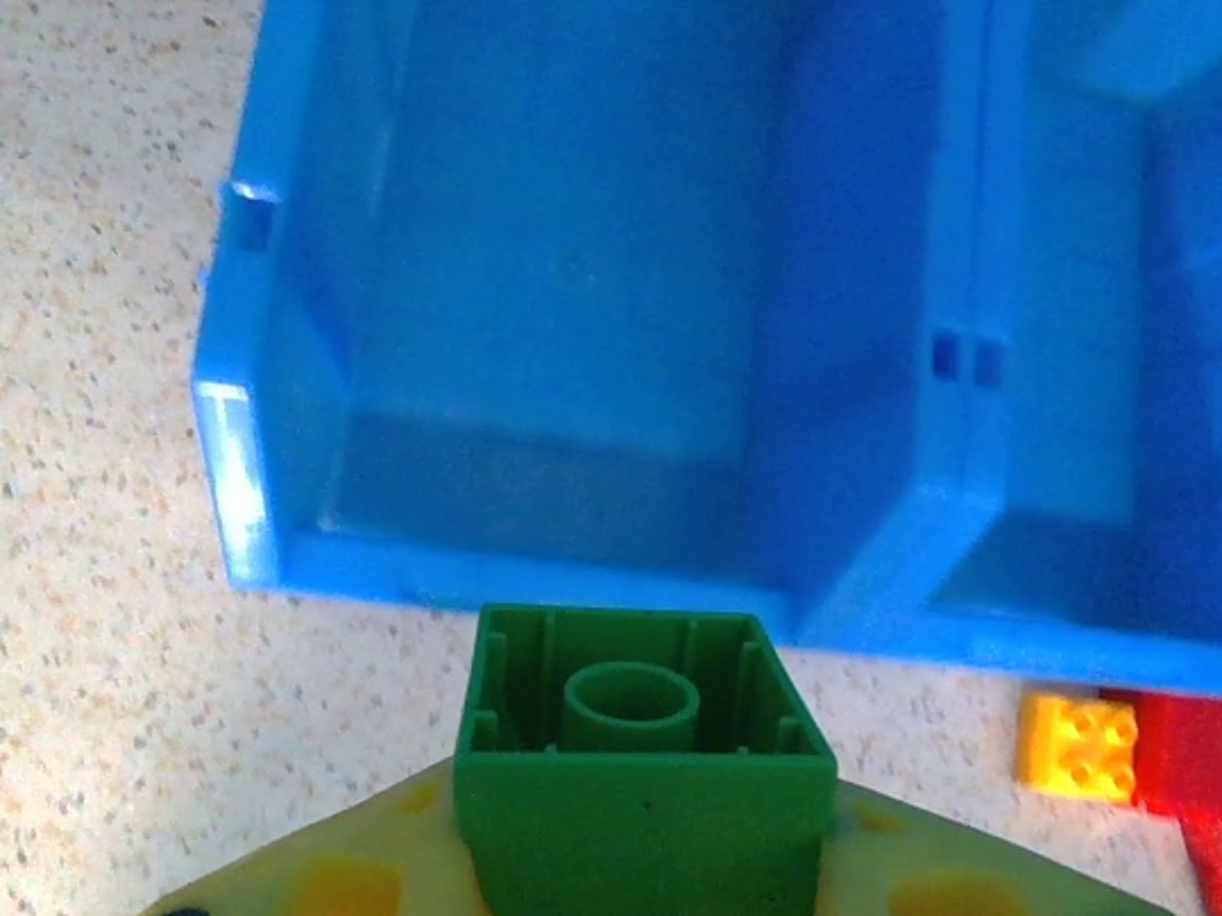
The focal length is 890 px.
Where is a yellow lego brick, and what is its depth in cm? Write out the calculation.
Location: (1075, 744)
Edge pixels: (1019, 740), (1131, 755)
Span in the image = sqrt((1131 - 1019)**2 + (755 - 740)**2) = 113 px
Physical span ~ 3.6 cm
Depth = focal length * physical span / span in the image = 890 * 3.6 / 113 = 28.4 cm
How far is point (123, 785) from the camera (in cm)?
24.4
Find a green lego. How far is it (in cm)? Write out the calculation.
Location: (647, 762)
Edge pixels: (456, 811), (825, 834)
Span in the image = sqrt((825 - 456)**2 + (834 - 811)**2) = 370 px
Physical span ~ 3.1 cm
Depth = focal length * physical span / span in the image = 890 * 3.1 / 370 = 7.5 cm
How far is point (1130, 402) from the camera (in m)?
0.328
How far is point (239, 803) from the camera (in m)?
0.250
